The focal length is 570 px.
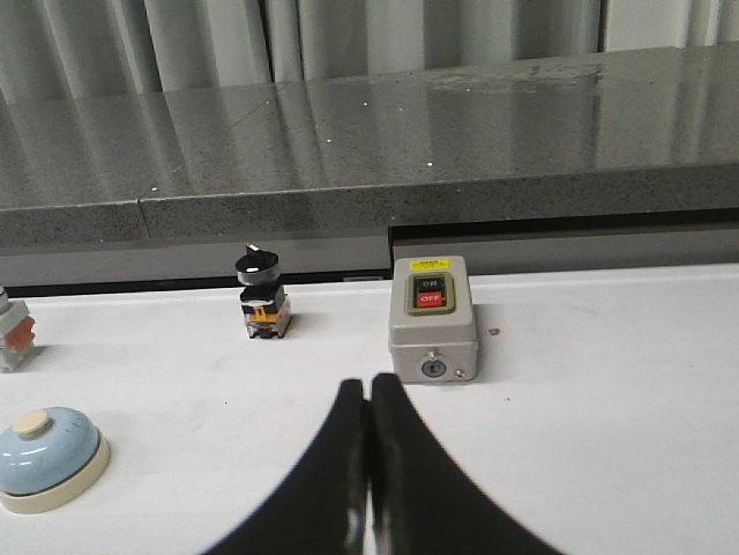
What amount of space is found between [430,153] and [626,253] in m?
0.202

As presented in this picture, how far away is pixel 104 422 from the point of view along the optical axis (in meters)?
0.399

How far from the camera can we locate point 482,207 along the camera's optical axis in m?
0.486

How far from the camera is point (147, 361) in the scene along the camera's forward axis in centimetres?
45.9

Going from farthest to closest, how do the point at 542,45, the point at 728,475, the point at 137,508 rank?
the point at 542,45, the point at 137,508, the point at 728,475

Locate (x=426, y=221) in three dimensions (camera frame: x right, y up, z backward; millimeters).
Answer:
(53, 37, -497)

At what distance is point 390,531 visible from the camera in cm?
7.0

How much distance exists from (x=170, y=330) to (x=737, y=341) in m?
0.443

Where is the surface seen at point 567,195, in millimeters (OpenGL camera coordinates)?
(167, 56, -472)

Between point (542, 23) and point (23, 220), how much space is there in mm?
879

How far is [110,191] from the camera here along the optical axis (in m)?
0.552

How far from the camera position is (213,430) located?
38.0cm

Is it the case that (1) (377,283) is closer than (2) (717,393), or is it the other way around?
(2) (717,393)

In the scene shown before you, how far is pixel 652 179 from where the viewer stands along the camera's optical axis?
45.8 centimetres

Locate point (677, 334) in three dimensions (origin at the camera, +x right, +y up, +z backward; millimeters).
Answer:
(227, -51, -419)

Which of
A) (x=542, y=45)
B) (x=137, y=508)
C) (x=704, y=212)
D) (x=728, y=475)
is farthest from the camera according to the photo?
(x=542, y=45)

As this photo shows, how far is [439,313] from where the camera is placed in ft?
1.256

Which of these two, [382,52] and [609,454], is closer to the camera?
[609,454]

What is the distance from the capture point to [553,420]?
35.5 cm

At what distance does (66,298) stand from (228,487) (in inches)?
13.10

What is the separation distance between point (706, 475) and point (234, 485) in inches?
10.30

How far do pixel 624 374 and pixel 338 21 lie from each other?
2.803 feet

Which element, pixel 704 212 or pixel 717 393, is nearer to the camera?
pixel 717 393
